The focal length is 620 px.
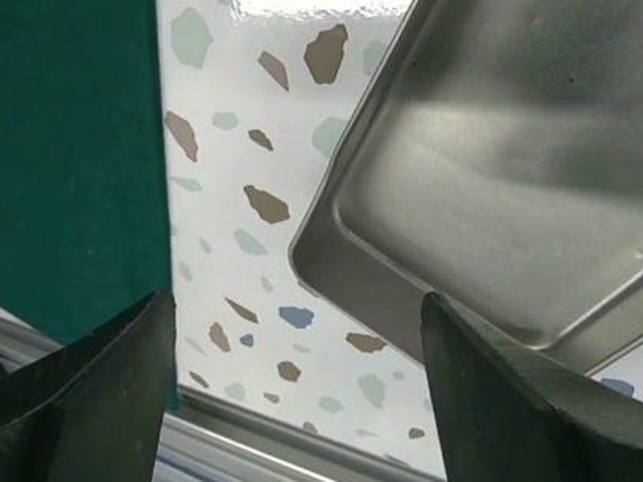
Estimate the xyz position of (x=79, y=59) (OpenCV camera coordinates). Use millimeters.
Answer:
(-90, -68, 227)

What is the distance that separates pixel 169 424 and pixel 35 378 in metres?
0.336

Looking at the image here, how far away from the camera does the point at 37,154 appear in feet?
0.922

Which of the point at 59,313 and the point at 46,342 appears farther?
the point at 46,342

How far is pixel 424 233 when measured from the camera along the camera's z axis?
0.663 ft

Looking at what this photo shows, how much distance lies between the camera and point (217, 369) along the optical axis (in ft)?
1.073

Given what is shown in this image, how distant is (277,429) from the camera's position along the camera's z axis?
343 mm

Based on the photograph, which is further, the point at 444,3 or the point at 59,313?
the point at 59,313

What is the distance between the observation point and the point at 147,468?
12.3 cm

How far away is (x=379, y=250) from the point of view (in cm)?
21.6

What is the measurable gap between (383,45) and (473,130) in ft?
0.111

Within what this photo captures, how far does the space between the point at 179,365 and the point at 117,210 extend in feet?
0.356

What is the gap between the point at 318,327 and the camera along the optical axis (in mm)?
262

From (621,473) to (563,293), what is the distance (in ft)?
0.457

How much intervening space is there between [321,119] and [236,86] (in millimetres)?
32

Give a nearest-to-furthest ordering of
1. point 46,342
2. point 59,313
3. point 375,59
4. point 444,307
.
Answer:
point 444,307, point 375,59, point 59,313, point 46,342

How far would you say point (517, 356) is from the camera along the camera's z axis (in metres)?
0.102

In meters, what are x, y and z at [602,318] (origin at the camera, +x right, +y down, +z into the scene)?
(0.083, 0.023, 0.186)

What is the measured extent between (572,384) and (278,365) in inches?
8.51

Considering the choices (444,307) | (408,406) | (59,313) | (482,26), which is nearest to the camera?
(444,307)

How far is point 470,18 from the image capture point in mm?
152

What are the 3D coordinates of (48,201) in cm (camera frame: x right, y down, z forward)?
(-13.6, -2.0, 30.3)
